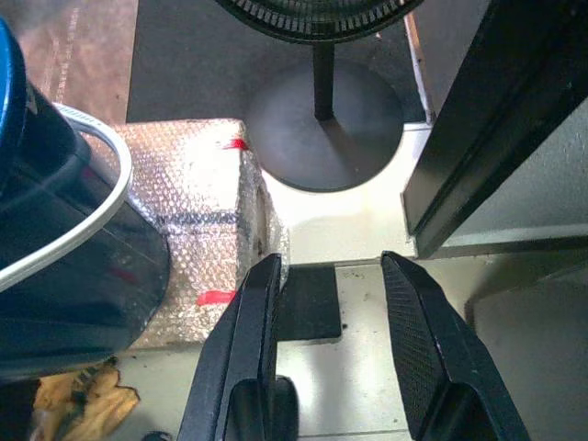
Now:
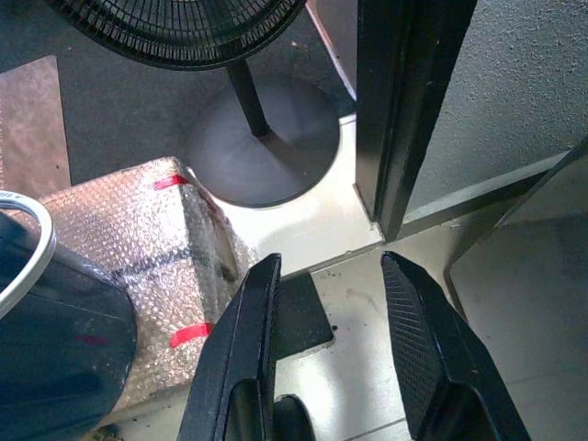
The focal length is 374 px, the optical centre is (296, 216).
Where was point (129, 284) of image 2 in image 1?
[171, 233]
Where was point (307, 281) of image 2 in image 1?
[330, 274]
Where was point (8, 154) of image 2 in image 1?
[73, 72]
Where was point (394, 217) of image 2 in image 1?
[437, 238]
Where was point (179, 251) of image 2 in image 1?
[226, 215]
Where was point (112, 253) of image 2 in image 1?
[161, 198]
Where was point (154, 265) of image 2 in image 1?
[199, 221]
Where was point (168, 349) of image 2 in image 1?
[194, 306]
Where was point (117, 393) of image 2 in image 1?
[137, 333]
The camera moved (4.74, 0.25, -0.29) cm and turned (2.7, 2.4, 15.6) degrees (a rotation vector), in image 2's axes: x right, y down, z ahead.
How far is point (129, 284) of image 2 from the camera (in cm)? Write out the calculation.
In image 1: (171, 233)
Lens distortion: small
With the camera's turn undone = (171, 233) rotated by (-2.7, -2.4, -15.6) degrees = (165, 287)
Parallax in x = 165 - 129 = 36 px
Pixels from centre = 165 - 296 = -131 px
Depth = (focal length * move right - pixels from centre * move ahead) / parallax = (374 * 4.74 - (-131) * (-0.29)) / 36 = (1772.76 - 37.99) / 36 = 1734.77 / 36 = 48.2 cm
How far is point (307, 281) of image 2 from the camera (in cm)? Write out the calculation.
In image 1: (330, 274)
Lens distortion: small
With the camera's turn undone = (330, 274) rotated by (-2.7, -2.4, -15.6) degrees = (331, 282)
Parallax in x = 331 - 307 = 24 px
Pixels from centre = 331 - 296 = 35 px
Depth = (focal length * move right - pixels from centre * move ahead) / parallax = (374 * 4.74 - 35 * (-0.29)) / 24 = (1772.76 - (-10.15)) / 24 = 1782.91 / 24 = 74.3 cm
